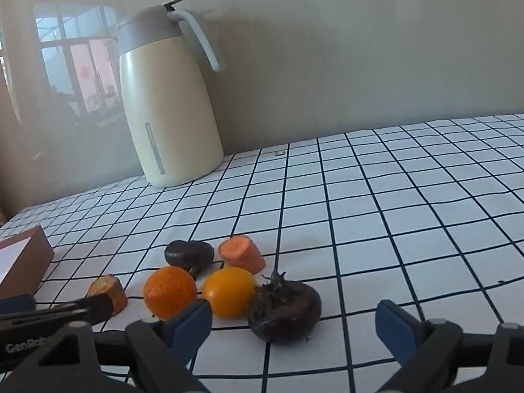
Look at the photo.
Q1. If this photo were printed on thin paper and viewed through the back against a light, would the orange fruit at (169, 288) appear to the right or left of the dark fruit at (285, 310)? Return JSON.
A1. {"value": "right"}

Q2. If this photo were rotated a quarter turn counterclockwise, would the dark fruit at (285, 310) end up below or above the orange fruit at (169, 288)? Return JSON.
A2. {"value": "above"}

